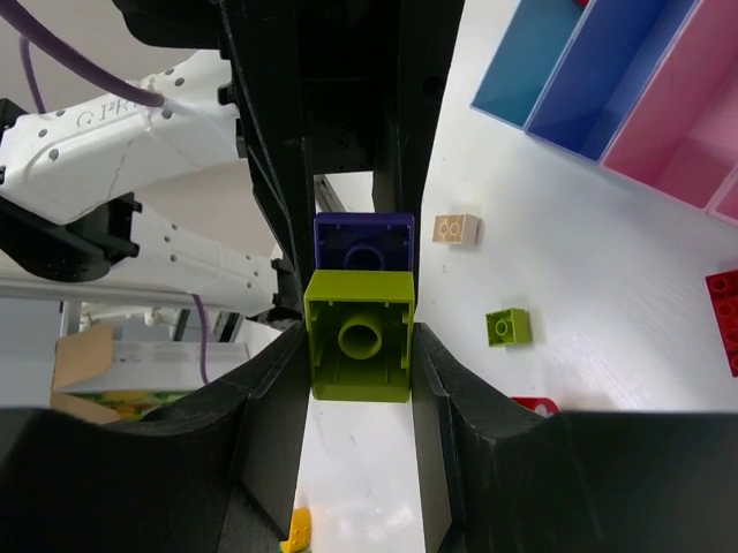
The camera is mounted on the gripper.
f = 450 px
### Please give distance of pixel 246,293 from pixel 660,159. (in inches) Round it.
17

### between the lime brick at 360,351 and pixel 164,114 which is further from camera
pixel 164,114

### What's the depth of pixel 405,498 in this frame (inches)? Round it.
20

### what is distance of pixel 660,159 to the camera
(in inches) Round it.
12

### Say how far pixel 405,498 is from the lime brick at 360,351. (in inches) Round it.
18

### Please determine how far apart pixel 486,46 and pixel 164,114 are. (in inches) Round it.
15

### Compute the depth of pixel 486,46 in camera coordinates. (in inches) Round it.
20

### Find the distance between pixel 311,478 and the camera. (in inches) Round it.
28

